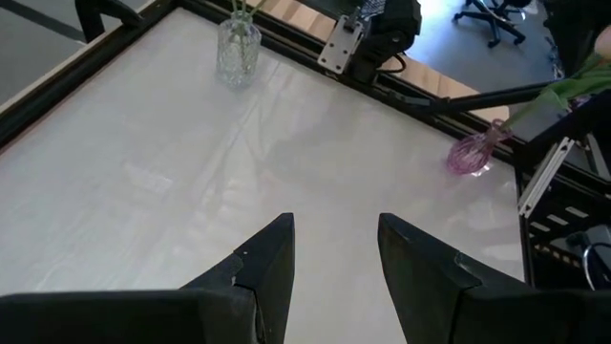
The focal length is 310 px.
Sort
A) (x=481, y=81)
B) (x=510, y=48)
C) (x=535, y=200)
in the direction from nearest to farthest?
(x=535, y=200) < (x=481, y=81) < (x=510, y=48)

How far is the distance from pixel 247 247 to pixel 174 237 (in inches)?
12.71

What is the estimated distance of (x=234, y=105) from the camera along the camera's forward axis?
0.486 meters

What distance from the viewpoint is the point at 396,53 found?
0.513 m

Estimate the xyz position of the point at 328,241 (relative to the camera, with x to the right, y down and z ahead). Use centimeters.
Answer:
(2.7, 8.9, 41.6)

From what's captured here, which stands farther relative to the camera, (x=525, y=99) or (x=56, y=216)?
(x=525, y=99)

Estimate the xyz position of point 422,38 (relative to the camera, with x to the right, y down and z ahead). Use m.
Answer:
(0.889, -1.065, 2.403)

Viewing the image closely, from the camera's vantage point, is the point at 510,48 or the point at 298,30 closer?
the point at 298,30

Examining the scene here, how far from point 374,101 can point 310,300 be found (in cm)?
38.0

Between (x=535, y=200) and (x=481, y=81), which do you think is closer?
(x=535, y=200)

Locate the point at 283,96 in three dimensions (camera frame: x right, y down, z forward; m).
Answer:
(-0.043, -0.132, 0.524)

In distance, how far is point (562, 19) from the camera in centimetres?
35.5

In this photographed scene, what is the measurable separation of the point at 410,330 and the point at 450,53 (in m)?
2.756

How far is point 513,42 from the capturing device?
282.3 cm

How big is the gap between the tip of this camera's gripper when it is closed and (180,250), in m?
0.302

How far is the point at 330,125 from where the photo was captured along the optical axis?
0.522 m

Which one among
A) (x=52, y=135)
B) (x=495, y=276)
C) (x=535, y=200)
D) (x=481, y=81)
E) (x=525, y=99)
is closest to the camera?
(x=495, y=276)

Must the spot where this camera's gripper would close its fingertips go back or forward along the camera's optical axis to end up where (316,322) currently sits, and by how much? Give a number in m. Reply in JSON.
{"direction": "forward", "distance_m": 0.250}

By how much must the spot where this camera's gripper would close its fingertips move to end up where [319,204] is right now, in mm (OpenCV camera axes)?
(5, 22, 331)

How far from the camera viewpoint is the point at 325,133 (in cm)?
51.0

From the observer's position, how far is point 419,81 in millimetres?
657

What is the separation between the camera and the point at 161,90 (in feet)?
1.509

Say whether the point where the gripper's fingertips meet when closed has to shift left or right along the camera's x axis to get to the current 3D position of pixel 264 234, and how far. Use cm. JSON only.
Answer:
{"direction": "left", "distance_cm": 2.2}

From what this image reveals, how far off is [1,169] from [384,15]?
0.541 meters

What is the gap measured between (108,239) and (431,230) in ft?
1.415

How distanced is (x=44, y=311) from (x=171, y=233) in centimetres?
35.8

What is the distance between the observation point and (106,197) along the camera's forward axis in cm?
36.3
